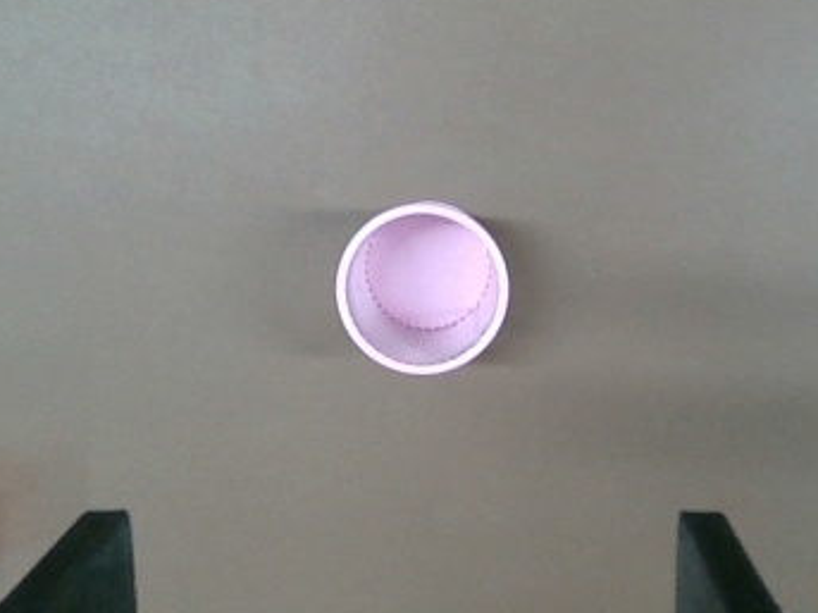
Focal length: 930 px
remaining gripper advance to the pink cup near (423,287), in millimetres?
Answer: The pink cup near (423,287) is 414 mm ahead.
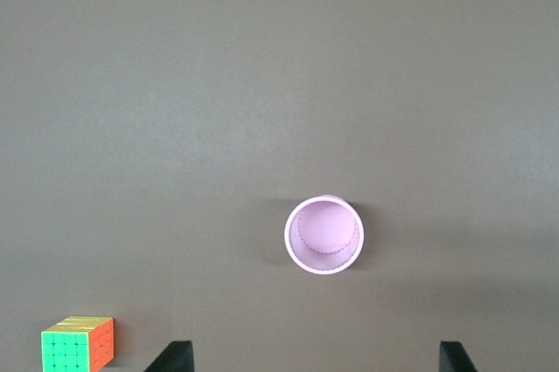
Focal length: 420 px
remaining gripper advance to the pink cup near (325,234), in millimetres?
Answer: The pink cup near (325,234) is 406 mm ahead.
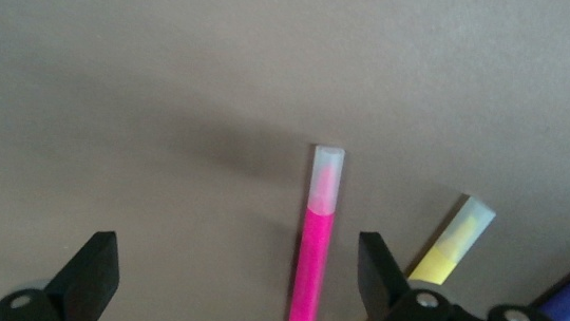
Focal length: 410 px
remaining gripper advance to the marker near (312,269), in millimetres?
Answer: The marker near (312,269) is 67 mm ahead.
